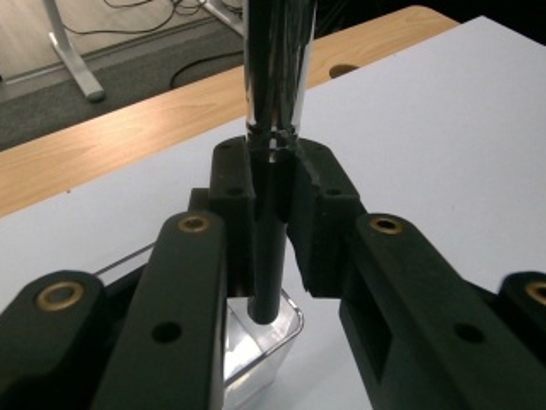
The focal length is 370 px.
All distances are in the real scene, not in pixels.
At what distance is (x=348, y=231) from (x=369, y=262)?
0.013 meters

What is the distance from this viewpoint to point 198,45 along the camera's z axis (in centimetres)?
164.8

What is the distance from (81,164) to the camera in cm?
33.3

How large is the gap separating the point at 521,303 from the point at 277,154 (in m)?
0.061

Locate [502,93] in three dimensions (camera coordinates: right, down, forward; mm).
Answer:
(262, -128, 440)

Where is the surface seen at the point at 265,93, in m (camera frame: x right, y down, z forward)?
(-0.002, -0.027, 0.090)

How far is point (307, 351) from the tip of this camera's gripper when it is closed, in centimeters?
16.0

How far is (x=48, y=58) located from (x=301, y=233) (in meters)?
1.782

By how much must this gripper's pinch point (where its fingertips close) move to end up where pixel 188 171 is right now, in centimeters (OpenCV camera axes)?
(-7.0, -2.4, 20.6)

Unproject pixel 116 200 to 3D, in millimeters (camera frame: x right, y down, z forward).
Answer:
(-125, -3, 287)

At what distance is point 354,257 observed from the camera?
8.0 centimetres

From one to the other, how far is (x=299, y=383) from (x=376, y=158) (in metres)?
0.214

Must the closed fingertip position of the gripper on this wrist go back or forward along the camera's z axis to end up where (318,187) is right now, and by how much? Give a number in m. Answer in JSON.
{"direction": "back", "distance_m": 0.022}

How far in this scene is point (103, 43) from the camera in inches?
61.98

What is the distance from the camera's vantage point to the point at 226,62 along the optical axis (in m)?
1.587

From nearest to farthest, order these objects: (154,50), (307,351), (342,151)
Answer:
1. (307,351)
2. (342,151)
3. (154,50)

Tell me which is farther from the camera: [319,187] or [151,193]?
[151,193]

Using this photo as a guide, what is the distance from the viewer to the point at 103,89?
1342 millimetres

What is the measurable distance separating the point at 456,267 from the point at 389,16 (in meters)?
0.450

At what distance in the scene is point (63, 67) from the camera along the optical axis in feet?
4.741

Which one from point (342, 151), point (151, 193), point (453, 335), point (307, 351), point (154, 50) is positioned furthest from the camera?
point (154, 50)

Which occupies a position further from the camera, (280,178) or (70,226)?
(70,226)

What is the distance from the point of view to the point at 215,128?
352mm

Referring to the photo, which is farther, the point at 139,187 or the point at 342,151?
the point at 342,151

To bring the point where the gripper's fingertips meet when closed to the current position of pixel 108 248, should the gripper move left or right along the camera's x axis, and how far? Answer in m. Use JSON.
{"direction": "left", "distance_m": 0.116}

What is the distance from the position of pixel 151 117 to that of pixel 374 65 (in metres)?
0.268

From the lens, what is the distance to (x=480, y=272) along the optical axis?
0.931ft
